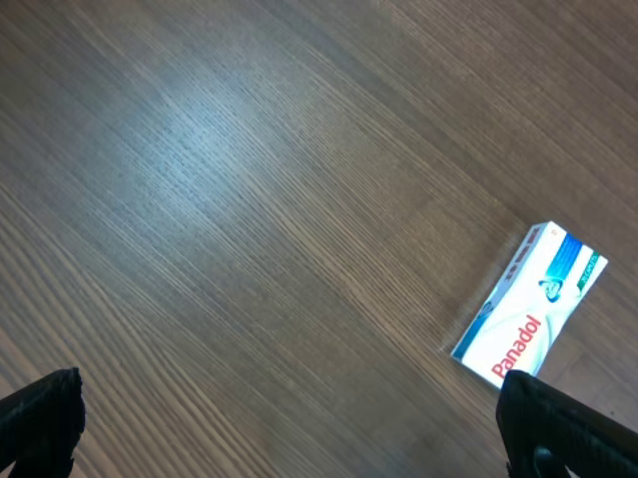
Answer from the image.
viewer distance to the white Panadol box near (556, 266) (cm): 30.0
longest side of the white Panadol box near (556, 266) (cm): 11.8
